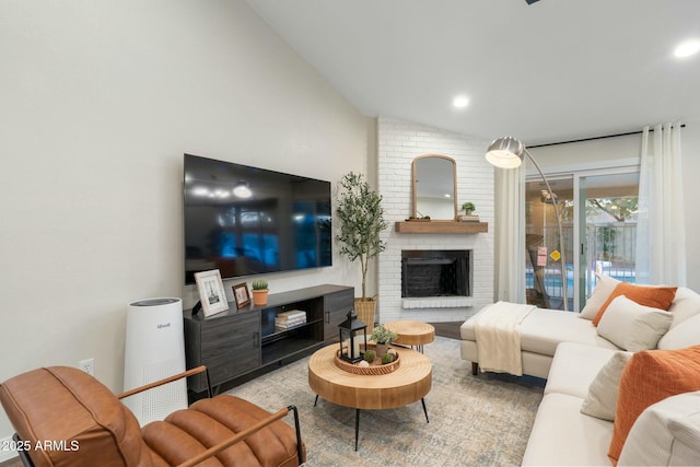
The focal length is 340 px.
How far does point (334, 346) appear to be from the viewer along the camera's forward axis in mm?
2400

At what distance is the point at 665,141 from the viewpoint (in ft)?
12.6

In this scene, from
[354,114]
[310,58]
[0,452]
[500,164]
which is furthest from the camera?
[354,114]

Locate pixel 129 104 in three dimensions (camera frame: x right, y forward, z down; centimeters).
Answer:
(-148, 225, -87)

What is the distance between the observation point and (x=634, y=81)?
309cm

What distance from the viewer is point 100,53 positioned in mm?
2117

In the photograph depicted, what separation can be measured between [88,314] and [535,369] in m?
3.03

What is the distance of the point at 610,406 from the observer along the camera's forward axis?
4.27 ft

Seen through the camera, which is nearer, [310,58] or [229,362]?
[229,362]

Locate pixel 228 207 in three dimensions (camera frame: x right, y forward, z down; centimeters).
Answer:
(-99, 273, -21)

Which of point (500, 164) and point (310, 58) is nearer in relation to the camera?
point (500, 164)

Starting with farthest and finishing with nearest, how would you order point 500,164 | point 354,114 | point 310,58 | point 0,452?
point 354,114 → point 310,58 → point 500,164 → point 0,452

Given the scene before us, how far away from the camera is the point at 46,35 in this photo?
1.90 m

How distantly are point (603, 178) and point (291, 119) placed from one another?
4.07 metres

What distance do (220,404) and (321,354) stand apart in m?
0.86

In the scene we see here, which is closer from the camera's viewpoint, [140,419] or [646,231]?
[140,419]

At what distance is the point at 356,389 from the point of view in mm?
1779

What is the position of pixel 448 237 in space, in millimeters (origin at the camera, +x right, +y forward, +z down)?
(1369, 4641, 60)

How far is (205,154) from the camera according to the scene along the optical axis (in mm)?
2725

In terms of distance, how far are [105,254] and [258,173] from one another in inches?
52.0

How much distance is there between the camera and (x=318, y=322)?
10.7ft

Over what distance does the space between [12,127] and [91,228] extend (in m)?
0.63

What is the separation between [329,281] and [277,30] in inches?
108
